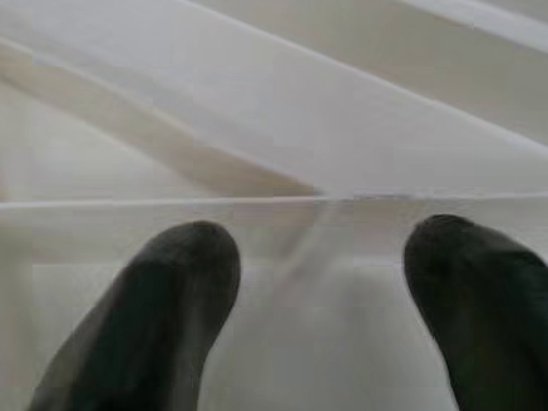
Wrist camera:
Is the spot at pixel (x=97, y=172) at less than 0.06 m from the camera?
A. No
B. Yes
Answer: A
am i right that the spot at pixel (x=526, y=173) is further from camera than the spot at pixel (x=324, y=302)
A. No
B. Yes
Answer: B
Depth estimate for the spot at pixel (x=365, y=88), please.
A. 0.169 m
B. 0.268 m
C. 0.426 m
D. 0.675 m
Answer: A
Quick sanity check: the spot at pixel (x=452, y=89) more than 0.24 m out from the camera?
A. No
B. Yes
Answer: A
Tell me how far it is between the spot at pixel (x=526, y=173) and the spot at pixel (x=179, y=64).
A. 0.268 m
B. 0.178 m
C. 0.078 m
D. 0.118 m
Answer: D
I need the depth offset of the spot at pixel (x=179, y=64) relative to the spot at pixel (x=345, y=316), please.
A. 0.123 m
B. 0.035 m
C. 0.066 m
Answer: C
